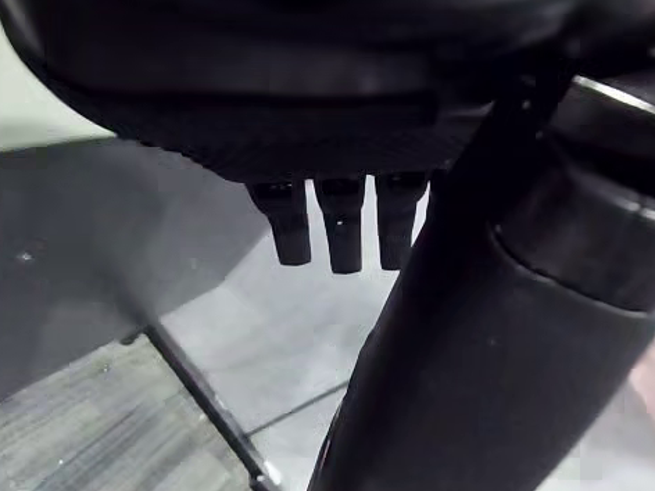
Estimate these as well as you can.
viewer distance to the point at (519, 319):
57 mm.
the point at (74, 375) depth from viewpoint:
786 mm.
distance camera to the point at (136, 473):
752 mm.
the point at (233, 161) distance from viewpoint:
84 mm.
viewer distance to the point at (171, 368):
893 mm.
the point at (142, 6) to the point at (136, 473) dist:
873 mm.
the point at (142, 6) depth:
55 mm.
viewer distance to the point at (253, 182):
96 mm.
